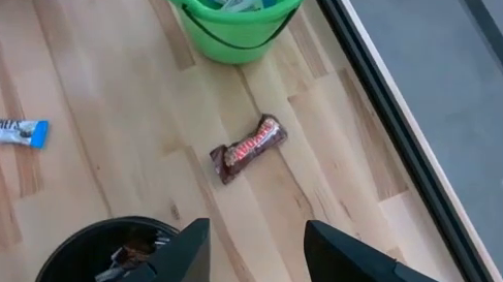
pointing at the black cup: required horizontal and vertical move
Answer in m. 0.147m to the left and 0.151m down
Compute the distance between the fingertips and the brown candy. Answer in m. about 0.280m
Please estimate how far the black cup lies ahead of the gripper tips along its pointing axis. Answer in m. about 0.198m
